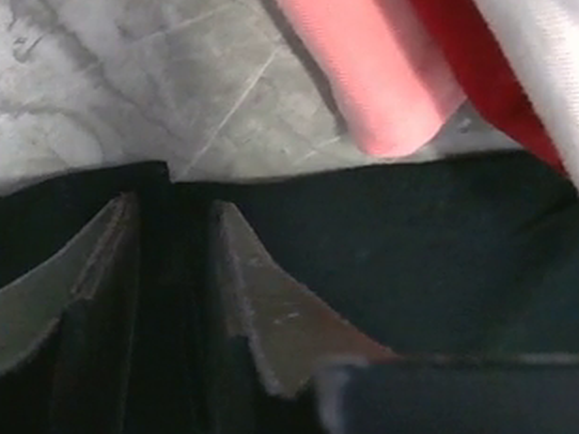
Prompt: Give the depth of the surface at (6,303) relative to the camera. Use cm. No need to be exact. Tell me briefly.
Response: The camera is 9 centimeters from the surface at (6,303).

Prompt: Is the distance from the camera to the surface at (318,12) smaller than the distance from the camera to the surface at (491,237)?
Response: Yes.

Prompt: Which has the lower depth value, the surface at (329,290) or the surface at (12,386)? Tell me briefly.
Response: The surface at (12,386) is closer to the camera.

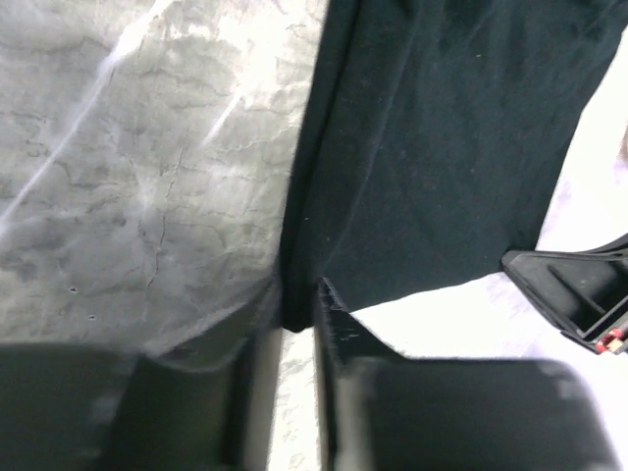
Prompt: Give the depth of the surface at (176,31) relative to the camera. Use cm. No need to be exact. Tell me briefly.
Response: The camera is 9 centimeters from the surface at (176,31).

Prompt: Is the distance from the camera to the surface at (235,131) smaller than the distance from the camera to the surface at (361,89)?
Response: Yes.

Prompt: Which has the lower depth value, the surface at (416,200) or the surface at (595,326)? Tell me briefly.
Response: The surface at (416,200) is closer to the camera.

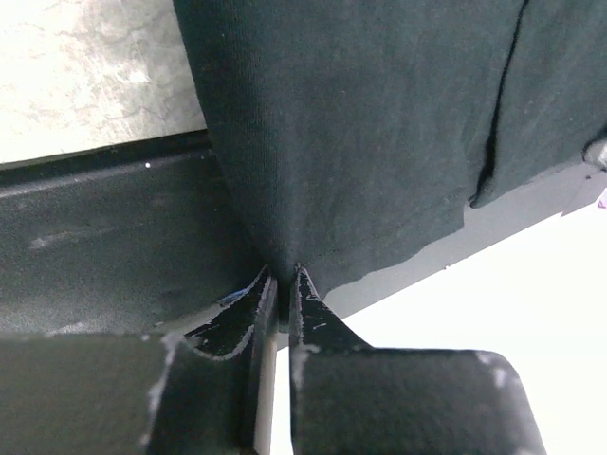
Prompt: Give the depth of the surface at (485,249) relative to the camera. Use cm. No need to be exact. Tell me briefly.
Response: The camera is 27 centimeters from the surface at (485,249).

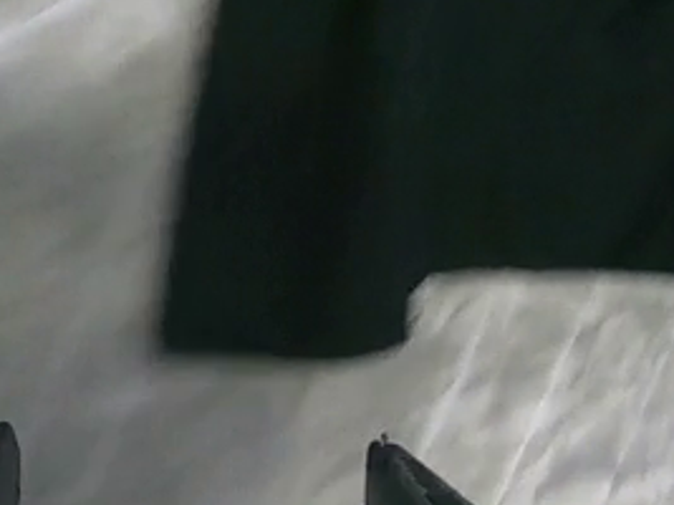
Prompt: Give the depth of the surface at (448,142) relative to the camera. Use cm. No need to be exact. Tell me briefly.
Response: The camera is 20 centimeters from the surface at (448,142).

